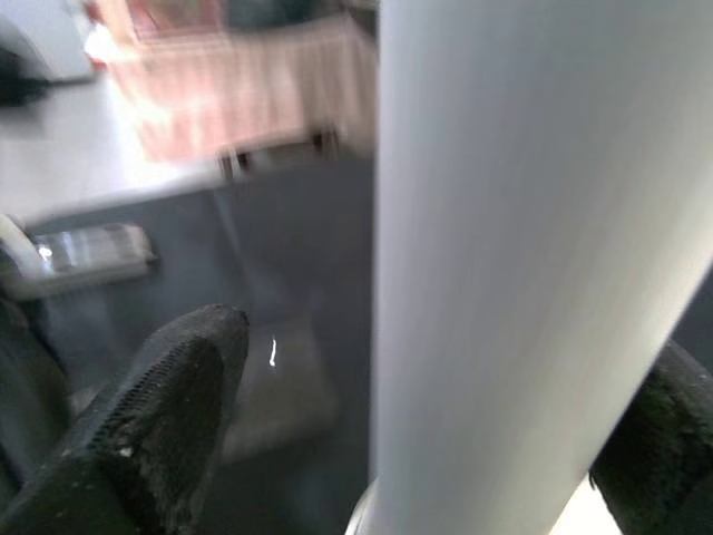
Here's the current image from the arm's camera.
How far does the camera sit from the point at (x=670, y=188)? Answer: 4.5 cm
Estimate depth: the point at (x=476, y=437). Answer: 6.2 cm
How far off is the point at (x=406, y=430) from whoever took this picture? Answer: 6.9 cm
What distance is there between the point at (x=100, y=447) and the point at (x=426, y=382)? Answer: 4.2 cm
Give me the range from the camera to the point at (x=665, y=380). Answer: 6.4 cm
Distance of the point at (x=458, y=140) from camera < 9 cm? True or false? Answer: true
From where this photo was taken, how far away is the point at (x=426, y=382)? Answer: 6.2 cm
